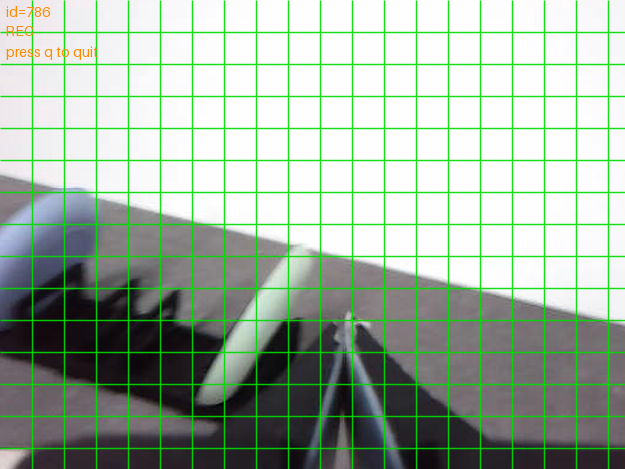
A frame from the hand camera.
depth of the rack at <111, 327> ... 0.681 metres.
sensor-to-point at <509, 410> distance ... 0.638 metres.
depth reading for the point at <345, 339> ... 0.119 metres.
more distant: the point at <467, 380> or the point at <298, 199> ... The point at <298, 199>.
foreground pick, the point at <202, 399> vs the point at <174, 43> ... The point at <202, 399>.
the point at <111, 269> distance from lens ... 0.836 metres.
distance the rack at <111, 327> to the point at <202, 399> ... 0.195 metres.
